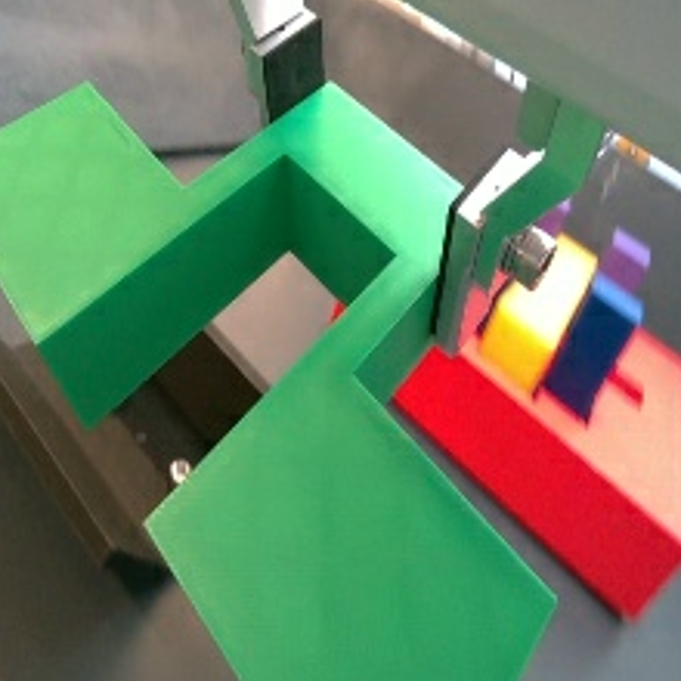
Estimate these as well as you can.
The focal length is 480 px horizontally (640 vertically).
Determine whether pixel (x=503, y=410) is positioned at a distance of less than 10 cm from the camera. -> No
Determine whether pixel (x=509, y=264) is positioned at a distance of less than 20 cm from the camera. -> Yes
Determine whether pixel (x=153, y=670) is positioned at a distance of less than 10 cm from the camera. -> No
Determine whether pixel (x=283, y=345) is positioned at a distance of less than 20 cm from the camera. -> No
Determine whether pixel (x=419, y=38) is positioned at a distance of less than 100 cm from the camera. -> Yes
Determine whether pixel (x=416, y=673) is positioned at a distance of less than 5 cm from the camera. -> No
